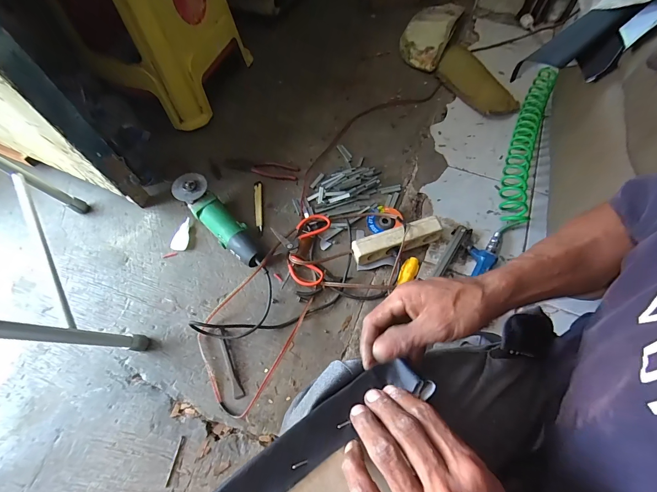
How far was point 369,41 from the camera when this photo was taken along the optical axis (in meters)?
1.16

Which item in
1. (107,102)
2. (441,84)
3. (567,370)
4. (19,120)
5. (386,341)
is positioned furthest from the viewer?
(441,84)

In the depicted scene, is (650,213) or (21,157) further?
(21,157)

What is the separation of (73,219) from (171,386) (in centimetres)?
48.0

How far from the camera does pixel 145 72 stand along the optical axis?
0.75 meters

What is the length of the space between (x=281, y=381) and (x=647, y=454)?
1.695ft

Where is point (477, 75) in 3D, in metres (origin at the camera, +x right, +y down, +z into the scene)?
(0.473, -0.542, 1.020)

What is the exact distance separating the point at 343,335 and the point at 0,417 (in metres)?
0.64

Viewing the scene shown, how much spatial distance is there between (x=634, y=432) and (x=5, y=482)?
2.810 ft

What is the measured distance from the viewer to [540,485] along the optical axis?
0.35 metres

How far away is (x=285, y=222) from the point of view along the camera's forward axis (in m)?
0.78

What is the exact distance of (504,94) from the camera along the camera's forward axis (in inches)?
38.25

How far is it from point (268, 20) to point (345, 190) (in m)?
0.84

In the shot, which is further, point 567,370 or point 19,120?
point 19,120

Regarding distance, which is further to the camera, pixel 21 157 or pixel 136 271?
pixel 21 157

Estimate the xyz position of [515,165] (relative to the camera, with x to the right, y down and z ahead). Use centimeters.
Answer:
(47.8, -20.5, 82.4)

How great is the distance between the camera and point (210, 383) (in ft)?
2.00

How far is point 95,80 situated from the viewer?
0.79m

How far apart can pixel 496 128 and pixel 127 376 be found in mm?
1081

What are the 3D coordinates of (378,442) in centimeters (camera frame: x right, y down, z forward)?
(3.5, 13.8, 22.6)

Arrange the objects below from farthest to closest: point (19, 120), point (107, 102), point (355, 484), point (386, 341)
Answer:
point (107, 102)
point (19, 120)
point (386, 341)
point (355, 484)

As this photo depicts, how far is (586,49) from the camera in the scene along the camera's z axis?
0.64 m

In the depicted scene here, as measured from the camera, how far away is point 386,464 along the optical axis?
0.21m
